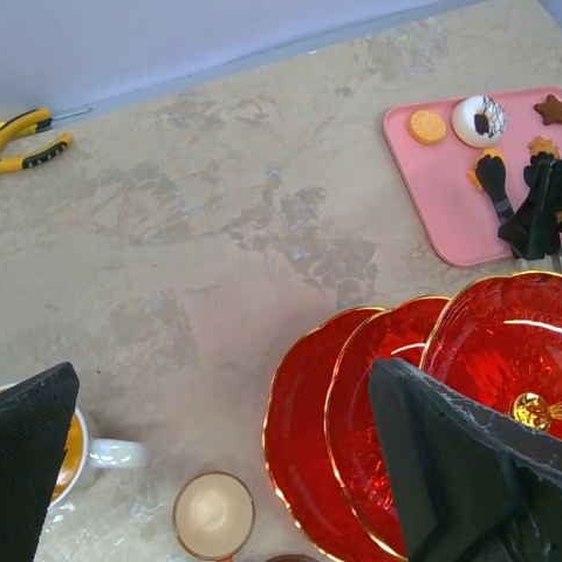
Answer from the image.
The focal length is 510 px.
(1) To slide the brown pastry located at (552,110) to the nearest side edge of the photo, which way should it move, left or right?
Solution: right
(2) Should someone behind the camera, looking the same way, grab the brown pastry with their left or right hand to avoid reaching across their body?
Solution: right
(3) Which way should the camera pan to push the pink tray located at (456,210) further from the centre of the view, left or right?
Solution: left
